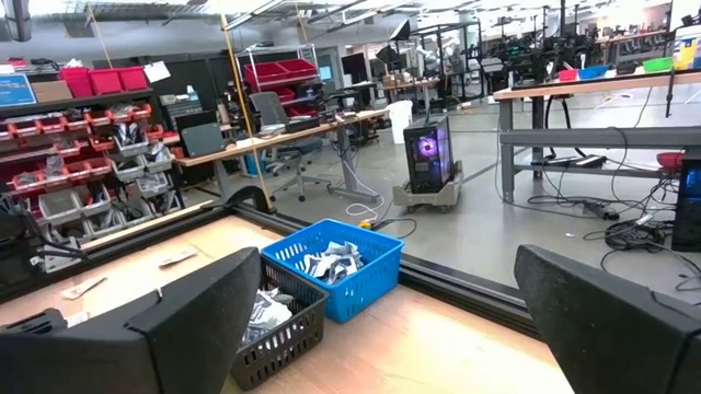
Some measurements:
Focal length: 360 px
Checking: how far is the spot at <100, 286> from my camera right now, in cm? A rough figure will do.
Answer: about 57 cm
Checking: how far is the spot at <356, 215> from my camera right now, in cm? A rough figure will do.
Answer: about 253 cm
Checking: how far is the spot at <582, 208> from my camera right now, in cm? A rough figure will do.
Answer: about 215 cm
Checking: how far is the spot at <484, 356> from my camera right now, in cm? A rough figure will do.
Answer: about 31 cm
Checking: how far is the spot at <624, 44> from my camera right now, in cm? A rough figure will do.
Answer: about 342 cm
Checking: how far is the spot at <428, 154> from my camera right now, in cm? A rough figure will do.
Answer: about 243 cm
